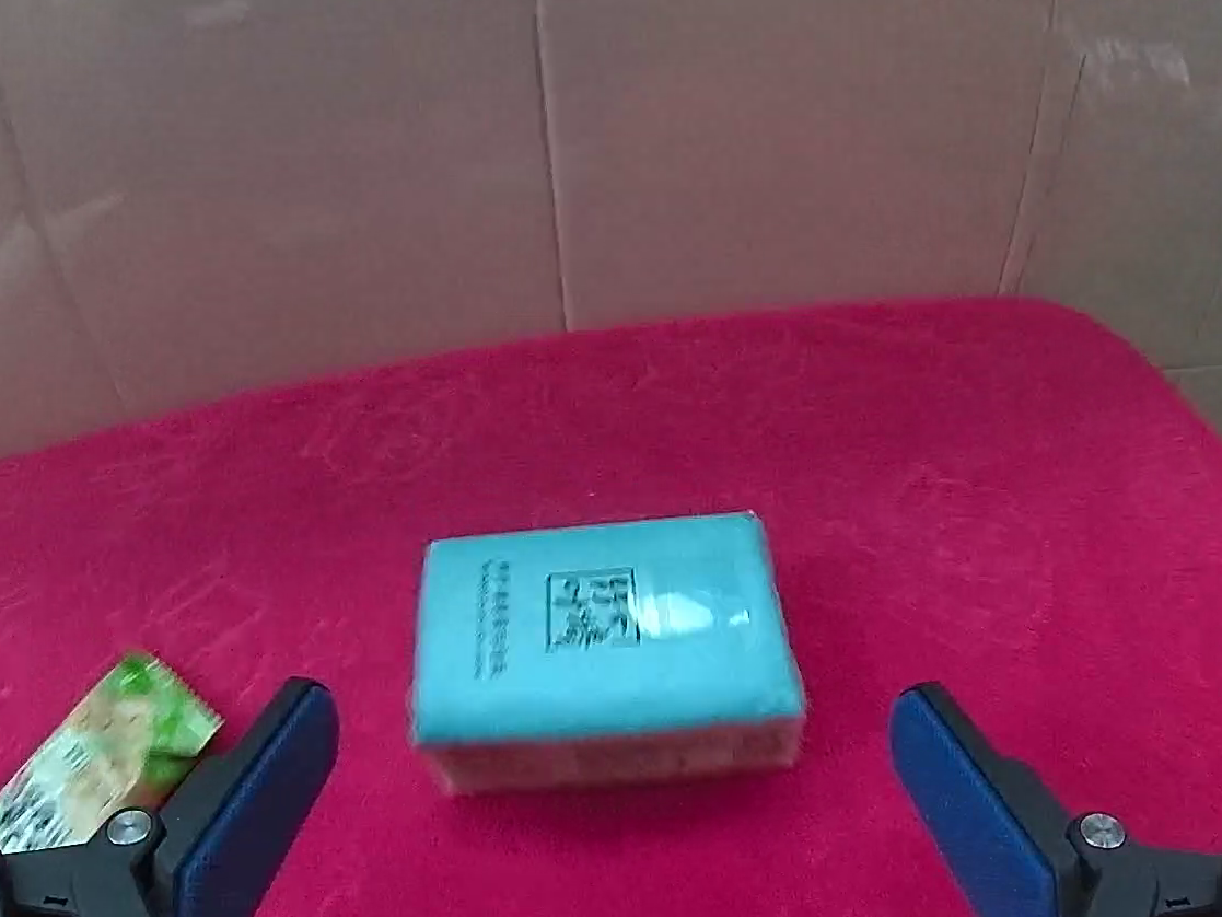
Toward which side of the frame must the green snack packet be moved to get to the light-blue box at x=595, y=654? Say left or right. right
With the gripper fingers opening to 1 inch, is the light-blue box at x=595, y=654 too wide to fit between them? yes
